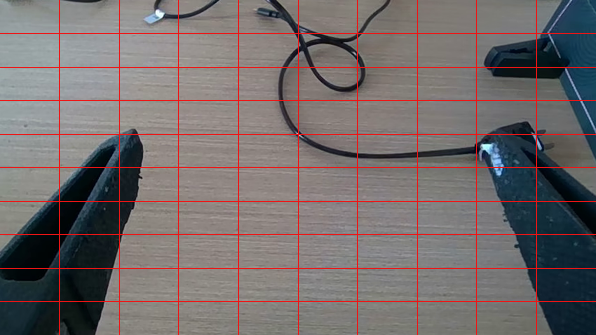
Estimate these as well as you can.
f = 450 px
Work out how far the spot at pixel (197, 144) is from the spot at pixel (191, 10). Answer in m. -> 0.160
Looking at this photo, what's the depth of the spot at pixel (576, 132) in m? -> 0.373
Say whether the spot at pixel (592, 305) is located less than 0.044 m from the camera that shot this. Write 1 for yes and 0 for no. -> 0
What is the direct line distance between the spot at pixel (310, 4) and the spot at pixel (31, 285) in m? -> 0.414
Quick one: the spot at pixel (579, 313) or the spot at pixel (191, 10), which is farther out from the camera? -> spot at pixel (191, 10)
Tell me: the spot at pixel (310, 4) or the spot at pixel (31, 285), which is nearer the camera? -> spot at pixel (31, 285)
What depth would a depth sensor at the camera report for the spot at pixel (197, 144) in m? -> 0.335
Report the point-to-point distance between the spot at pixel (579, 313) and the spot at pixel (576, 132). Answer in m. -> 0.338
